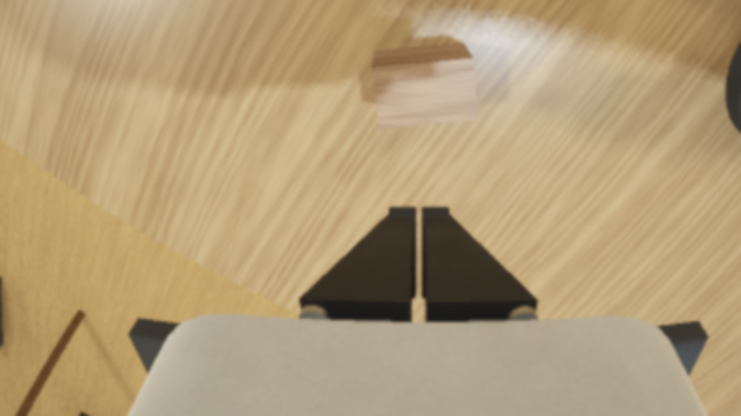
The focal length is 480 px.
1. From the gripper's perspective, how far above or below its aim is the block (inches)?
Up: 0.4 inches
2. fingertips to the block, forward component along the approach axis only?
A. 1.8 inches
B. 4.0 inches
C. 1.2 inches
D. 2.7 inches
B
